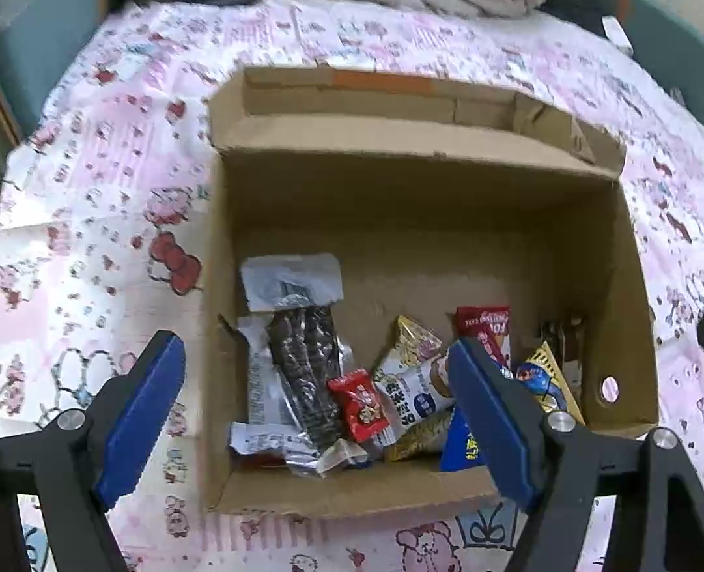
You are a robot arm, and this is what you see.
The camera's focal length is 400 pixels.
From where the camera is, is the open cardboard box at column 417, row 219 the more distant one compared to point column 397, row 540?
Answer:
Yes
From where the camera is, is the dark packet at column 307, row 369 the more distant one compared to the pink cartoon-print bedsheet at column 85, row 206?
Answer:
No
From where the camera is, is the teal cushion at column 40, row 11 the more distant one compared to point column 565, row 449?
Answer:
Yes
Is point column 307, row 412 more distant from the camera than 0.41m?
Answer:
No
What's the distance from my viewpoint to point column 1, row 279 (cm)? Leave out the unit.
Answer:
27.7
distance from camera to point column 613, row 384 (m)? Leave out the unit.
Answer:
0.262
